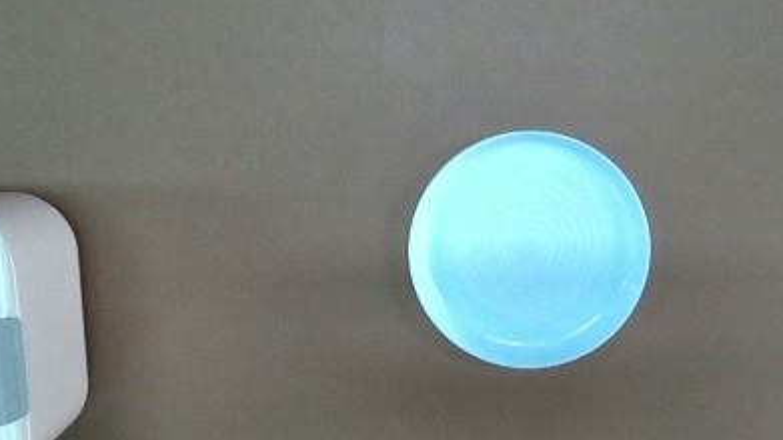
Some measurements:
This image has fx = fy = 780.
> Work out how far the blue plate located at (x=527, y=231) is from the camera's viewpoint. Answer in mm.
603
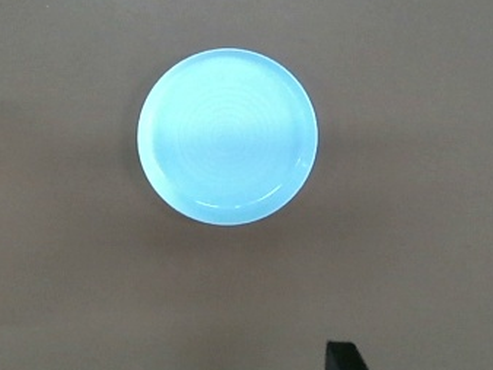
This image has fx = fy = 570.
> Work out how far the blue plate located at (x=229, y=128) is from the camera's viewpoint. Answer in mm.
590
